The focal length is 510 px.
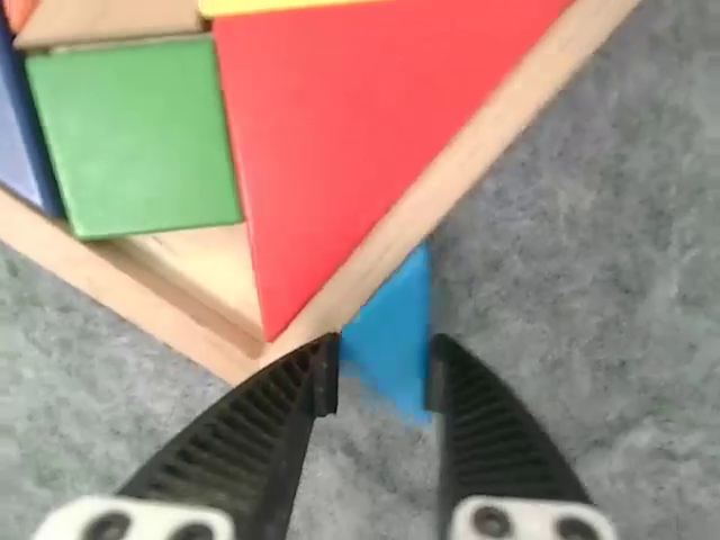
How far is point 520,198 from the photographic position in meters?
0.117

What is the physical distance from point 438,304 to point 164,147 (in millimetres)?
70

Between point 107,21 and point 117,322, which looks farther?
point 117,322

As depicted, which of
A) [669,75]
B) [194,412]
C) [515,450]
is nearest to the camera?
[515,450]

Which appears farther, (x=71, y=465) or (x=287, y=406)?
(x=71, y=465)

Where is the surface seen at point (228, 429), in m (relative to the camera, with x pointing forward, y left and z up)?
(0.092, 0.026, -0.029)

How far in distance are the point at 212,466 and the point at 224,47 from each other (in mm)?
75

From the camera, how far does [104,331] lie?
124mm

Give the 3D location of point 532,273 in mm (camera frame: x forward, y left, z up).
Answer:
(123, -39, -1)

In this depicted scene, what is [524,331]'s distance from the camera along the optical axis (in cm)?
12.7

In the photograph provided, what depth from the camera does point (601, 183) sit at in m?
0.117

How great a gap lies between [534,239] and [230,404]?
0.077 meters

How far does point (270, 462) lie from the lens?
0.086 metres

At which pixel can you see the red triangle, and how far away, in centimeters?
(361,134), 10.1 centimeters

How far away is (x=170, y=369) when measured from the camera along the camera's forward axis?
5.03 inches

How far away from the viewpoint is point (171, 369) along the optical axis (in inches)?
5.03

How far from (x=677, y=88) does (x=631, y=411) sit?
0.081 m

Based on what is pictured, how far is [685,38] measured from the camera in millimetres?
108
